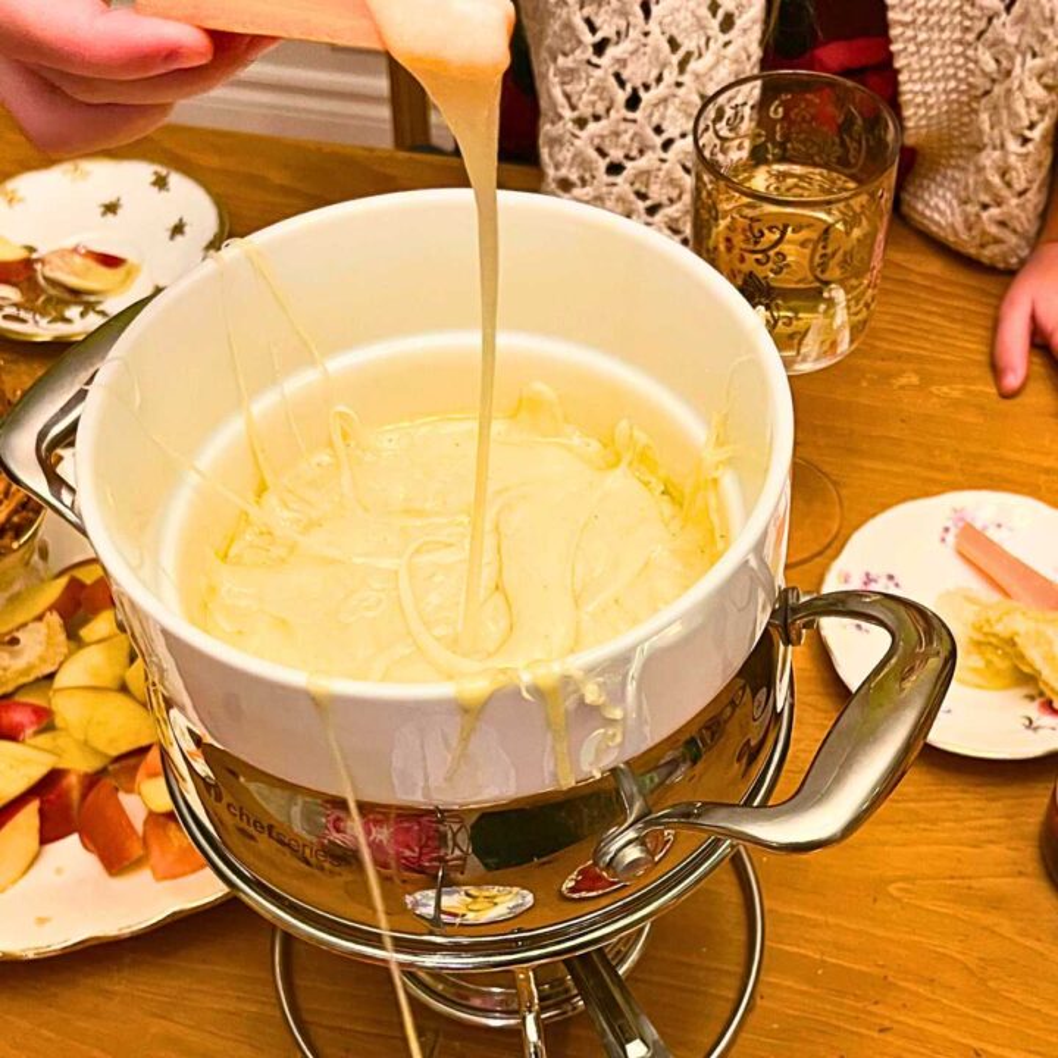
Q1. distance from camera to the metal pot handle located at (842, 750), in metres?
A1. ~0.461 metres

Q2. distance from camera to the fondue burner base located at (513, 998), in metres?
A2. ~0.580 metres

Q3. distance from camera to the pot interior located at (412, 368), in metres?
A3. ~0.571 metres

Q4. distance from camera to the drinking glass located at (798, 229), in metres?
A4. ~0.653 metres

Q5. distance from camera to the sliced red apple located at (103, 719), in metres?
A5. ~0.622 metres

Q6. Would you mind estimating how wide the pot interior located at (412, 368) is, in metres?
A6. ~0.181 metres

